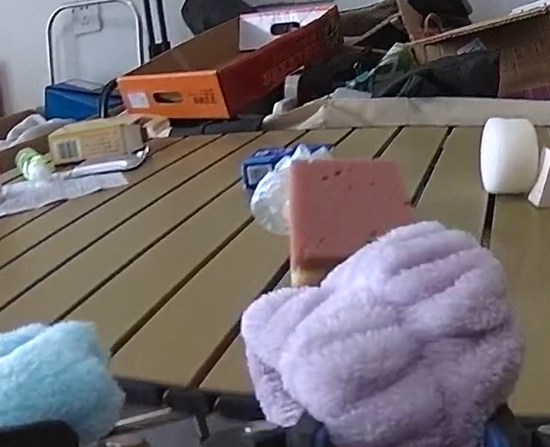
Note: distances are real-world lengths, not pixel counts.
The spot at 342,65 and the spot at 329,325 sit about 82.9 centimetres from each other.
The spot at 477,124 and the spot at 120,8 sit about 105.9 centimetres from each other.
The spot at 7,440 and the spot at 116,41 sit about 145.7 centimetres from each other.
